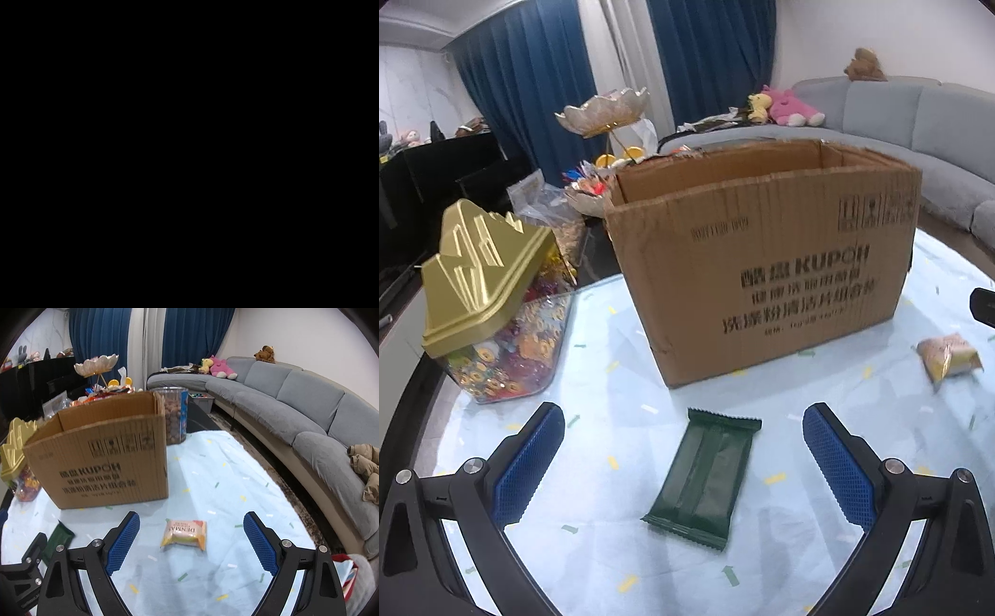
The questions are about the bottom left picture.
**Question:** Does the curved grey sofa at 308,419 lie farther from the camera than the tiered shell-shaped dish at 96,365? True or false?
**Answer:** true

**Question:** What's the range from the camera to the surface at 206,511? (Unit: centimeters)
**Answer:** 23.3 centimeters

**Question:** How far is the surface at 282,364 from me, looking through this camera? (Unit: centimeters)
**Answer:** 123.9 centimeters

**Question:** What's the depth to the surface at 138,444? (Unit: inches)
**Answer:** 6.3 inches

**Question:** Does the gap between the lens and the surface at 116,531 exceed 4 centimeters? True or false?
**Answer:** true

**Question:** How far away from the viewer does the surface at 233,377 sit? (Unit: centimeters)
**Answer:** 179.6 centimeters

